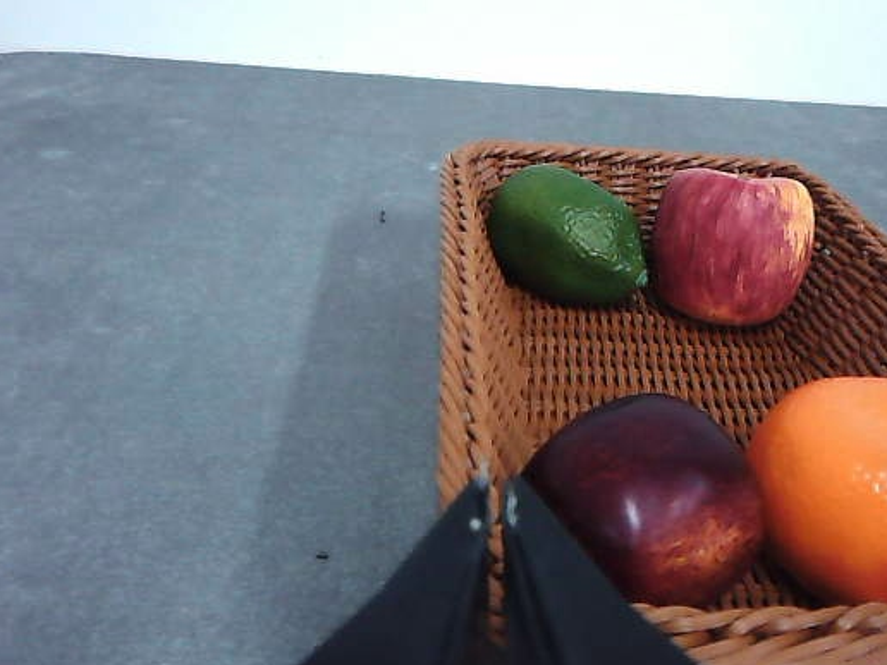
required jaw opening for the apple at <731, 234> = 0.069 meters
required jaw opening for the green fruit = 0.056 meters
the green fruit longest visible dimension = 0.081 meters
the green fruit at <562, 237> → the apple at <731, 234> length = 0.072 meters
